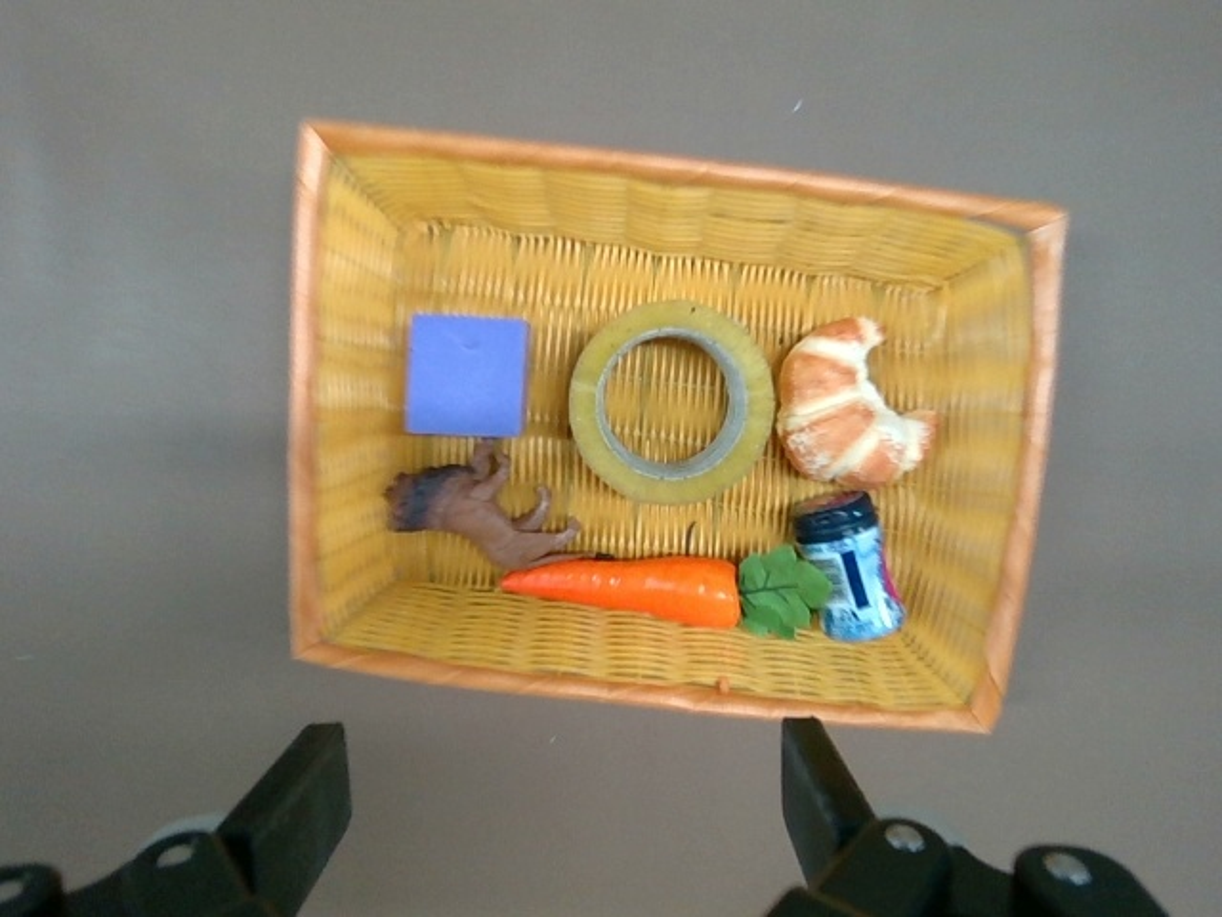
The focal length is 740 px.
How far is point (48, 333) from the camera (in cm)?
44.0
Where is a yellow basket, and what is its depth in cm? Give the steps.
Pixel: (562, 237)
Opposite edges: (293, 393), (1041, 471)
Apparent size = sqrt((1041 - 293)^2 + (471 - 393)^2) = 752 px
True size: about 39.2 cm
Depth = focal length * true size / apparent size = 740 * 39.2 / 752 = 38.6 cm
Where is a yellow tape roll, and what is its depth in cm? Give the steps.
Pixel: (694, 478)
Opposite edges: (569, 402), (774, 402)
Apparent size = 774 - 569 = 205 px
True size: about 11.1 cm
Depth = focal length * true size / apparent size = 740 * 11.1 / 205 = 40.1 cm
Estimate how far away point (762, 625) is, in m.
0.425
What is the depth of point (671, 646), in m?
0.429
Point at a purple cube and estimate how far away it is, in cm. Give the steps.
Pixel: (464, 358)
Opposite edges: (406, 373), (526, 379)
Apparent size = sqrt((526 - 406)^2 + (379 - 373)^2) = 120 px
True size: about 6.2 cm
Depth = focal length * true size / apparent size = 740 * 6.2 / 120 = 38.2 cm
